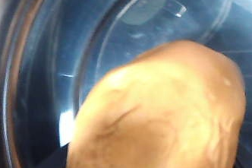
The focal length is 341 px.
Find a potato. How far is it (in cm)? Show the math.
Position in the image: (154, 135)
Endpoints: (69, 144), (237, 144)
Size in the image = 237 − 69 = 168 px
True size ≈ 4.9 cm
Depth = focal length × true size ÷ size in the image = 341 × 4.9 ÷ 168 = 9.9 cm
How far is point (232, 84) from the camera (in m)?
0.114
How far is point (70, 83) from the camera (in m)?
0.175
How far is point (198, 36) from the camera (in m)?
0.169
